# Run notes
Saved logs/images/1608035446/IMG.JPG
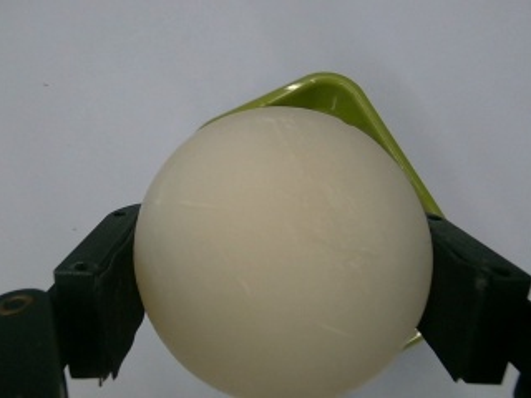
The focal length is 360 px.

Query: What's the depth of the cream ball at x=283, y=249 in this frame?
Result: 67mm.
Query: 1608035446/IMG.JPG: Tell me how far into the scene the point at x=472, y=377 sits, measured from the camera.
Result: 74mm.
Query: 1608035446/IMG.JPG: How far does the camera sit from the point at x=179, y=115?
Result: 214mm.
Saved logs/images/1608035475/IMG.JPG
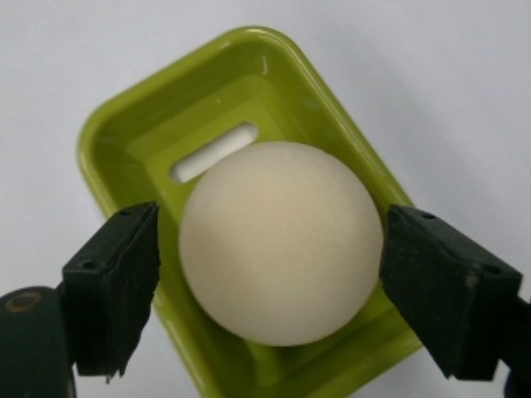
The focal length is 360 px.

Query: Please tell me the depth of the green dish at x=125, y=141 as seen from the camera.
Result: 141mm.
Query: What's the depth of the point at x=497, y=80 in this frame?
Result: 176mm.
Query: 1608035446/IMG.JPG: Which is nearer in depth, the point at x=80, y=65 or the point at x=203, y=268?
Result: The point at x=203, y=268.
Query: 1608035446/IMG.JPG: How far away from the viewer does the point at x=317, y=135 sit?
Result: 73mm.
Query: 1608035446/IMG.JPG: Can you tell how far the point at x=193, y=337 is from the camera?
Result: 69mm.
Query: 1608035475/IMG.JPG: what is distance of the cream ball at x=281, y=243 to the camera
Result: 114mm.
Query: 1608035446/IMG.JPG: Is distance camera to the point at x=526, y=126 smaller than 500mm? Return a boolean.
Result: True
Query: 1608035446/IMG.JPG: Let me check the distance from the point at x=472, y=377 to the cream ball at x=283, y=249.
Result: 45mm.
